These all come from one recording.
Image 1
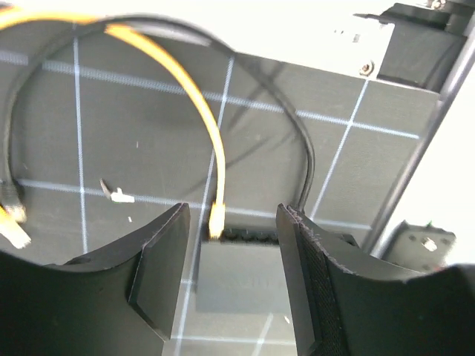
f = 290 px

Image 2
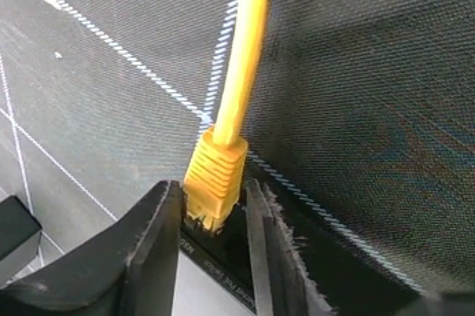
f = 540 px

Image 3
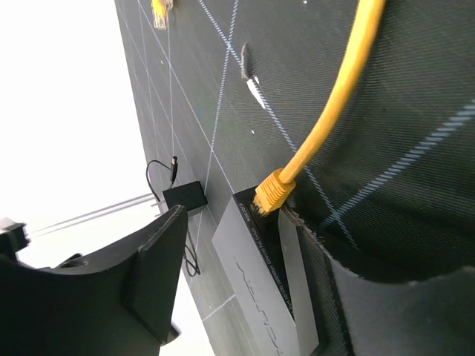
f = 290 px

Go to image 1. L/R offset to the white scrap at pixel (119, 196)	11 cm to the left.
